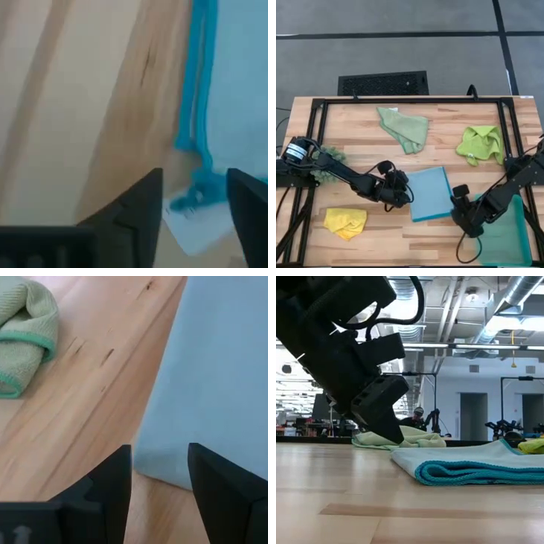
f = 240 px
> Tell me if point (261, 168) is beyond 25 cm from the camera.
No
> Now find how far the white label at (190, 212) is from point (261, 168). (Unit: cm)
4.9
> Camera-to-white label at (190, 212) range? (Unit: cm)
13.0
> how far away is point (171, 156) from point (118, 76)
(Unit: cm)
5.2
> Distance of point (236, 71) from the lens? (Unit: cm)
13.2
> Please report the distance between the lens and point (71, 33). (Unit: cm)
13.4
